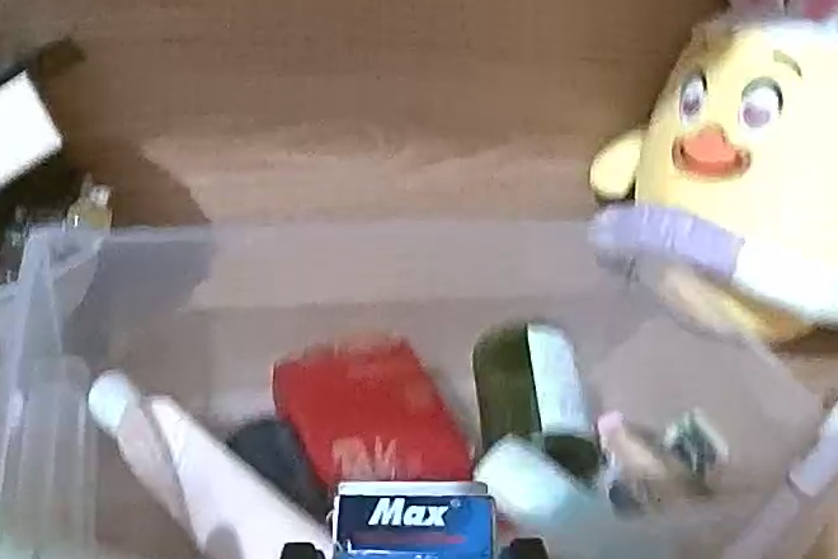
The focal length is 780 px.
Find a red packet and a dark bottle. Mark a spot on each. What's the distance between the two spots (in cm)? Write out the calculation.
Red packet: at (371, 405), depth ≈ 28.1 cm
Dark bottle: at (530, 375), depth ≈ 27.8 cm
Difference in the image plane ≈ 5.8 cm
Depth difference = 28.1 - 27.8 = 0.3 cm
Straight-line distance = √(difference in the image plane² + depth difference²) = √(5.8² + 0.3²) = 5.8 cm
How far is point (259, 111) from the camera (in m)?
0.373
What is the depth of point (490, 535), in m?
0.127
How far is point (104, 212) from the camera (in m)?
0.313
